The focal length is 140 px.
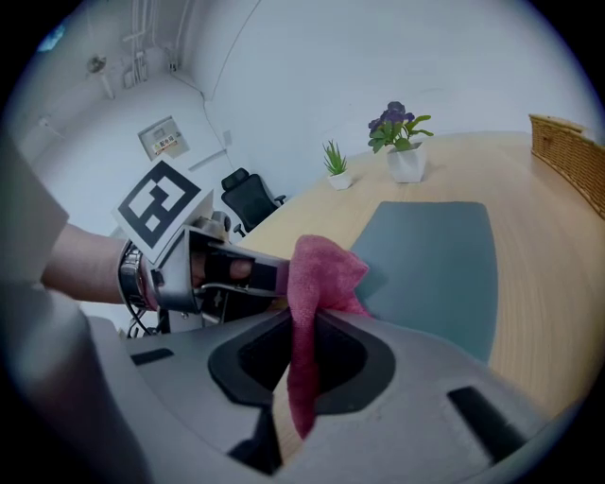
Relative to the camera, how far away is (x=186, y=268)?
73mm

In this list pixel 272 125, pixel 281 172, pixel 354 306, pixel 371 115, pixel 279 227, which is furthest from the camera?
pixel 281 172

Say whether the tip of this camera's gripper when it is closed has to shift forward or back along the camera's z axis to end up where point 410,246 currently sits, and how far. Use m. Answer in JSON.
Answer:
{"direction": "forward", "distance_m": 0.022}

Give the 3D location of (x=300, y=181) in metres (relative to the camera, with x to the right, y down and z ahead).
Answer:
(-0.030, -0.548, 1.356)

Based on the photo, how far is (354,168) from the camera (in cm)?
52.2

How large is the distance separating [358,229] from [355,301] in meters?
0.123

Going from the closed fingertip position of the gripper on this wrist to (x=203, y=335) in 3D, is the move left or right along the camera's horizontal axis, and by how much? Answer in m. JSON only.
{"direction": "left", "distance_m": 0.040}

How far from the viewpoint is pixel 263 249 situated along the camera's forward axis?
32.7cm

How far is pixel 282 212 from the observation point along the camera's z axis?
48.7 centimetres

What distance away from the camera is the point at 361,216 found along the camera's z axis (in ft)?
0.786

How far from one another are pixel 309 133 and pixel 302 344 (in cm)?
119.8

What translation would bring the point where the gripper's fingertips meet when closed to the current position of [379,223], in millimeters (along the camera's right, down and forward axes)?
(112, -72, 74)

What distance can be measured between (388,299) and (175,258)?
6.28 inches

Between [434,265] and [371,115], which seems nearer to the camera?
[434,265]

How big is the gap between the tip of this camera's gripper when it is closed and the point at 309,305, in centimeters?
1.7

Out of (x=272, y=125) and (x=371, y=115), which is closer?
(x=371, y=115)

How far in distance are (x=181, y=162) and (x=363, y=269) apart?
7.124ft

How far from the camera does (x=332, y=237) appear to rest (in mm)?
231

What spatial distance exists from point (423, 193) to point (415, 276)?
0.184 metres

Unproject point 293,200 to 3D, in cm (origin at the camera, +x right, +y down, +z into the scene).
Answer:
(-3.7, -14.1, 54.0)

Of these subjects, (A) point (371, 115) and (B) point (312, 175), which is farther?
(B) point (312, 175)

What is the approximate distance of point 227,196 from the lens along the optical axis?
160.1cm

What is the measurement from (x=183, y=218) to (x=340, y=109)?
3.347ft

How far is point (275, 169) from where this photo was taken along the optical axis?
1.451 m

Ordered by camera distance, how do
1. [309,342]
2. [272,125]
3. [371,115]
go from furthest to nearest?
[272,125] → [371,115] → [309,342]

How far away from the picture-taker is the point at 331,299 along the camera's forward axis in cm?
11.5

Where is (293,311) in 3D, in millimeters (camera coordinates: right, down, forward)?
(-7, 53, 94)
